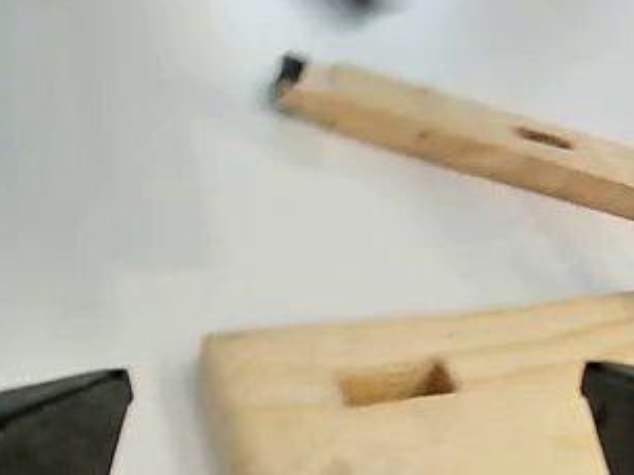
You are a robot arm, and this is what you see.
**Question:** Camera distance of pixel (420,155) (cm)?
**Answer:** About 32 cm.

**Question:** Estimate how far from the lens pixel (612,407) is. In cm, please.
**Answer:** About 9 cm from the camera.

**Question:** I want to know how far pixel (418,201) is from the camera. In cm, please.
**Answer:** Maybe 29 cm.

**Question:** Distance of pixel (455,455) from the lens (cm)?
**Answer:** Roughly 16 cm from the viewpoint.

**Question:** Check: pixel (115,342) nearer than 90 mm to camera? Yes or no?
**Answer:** No

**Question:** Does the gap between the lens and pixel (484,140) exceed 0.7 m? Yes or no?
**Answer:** No

